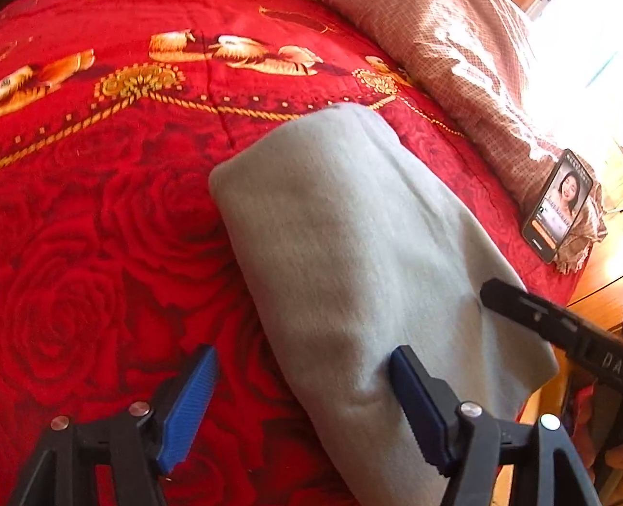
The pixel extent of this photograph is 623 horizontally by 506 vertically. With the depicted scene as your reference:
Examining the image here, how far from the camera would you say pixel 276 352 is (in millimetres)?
121

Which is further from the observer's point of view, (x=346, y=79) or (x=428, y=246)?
(x=346, y=79)

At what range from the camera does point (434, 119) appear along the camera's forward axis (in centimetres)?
35.6

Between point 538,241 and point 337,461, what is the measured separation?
377 mm

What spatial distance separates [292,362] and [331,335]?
2.0cm

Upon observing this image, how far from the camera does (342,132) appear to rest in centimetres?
15.0

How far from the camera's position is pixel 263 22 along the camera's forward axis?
0.36m

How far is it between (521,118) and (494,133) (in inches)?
7.39

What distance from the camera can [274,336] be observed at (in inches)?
4.76

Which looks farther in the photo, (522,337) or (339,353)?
(522,337)

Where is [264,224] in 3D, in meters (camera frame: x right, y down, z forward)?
(-0.020, -0.012, 0.126)

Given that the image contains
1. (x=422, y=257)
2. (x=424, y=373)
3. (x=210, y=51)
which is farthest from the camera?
(x=210, y=51)

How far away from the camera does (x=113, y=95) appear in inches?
6.87

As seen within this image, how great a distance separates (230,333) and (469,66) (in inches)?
21.20

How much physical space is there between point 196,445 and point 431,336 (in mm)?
118

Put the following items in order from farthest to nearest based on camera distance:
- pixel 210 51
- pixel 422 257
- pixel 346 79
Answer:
pixel 346 79, pixel 210 51, pixel 422 257

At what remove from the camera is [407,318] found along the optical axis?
12.8 centimetres

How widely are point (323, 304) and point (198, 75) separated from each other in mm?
235

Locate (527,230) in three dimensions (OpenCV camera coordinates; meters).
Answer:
(0.286, -0.035, 0.314)

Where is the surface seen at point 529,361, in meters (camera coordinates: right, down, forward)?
(0.128, 0.060, 0.129)

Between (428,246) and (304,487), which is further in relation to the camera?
(428,246)

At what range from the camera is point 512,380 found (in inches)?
5.24

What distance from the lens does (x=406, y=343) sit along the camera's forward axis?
4.81 inches
